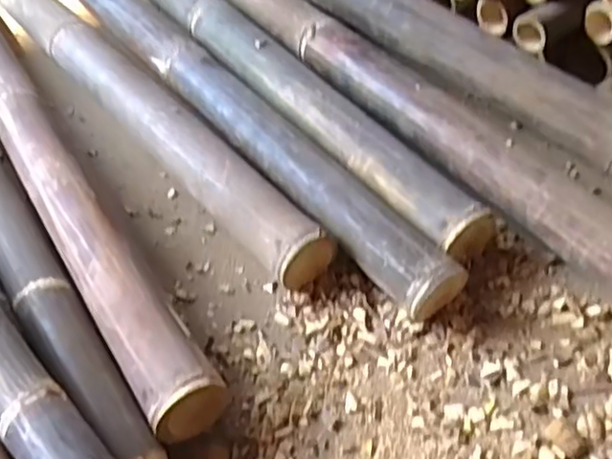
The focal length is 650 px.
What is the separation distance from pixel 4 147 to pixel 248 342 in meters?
0.443

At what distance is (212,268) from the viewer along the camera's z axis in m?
0.769

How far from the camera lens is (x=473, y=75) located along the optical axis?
2.705 feet

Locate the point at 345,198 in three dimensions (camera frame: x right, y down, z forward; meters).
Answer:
(0.043, -0.033, 0.713)

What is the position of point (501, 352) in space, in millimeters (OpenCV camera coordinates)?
(202, 127, 660)

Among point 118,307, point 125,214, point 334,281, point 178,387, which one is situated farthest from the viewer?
point 125,214

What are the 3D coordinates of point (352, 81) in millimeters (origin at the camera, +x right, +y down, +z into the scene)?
(63, -195, 870)

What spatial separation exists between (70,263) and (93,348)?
0.362 feet

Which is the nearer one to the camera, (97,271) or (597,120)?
(97,271)

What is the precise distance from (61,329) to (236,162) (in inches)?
10.64

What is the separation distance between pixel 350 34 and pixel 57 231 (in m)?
0.472

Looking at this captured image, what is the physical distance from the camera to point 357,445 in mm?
614

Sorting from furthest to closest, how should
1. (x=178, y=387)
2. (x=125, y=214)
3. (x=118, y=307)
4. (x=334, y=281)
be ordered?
(x=125, y=214), (x=334, y=281), (x=118, y=307), (x=178, y=387)

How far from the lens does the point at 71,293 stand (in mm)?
693

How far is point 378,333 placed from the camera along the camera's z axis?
682 millimetres

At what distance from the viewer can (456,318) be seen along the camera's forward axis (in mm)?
683

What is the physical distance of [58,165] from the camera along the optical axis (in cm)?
78.5

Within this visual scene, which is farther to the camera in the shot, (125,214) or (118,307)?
(125,214)

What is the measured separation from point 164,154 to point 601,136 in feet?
1.722

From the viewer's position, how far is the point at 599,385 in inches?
24.76

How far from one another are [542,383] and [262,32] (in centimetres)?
61.8

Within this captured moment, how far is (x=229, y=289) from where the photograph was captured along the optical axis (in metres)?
0.748

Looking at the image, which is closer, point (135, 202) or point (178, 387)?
point (178, 387)
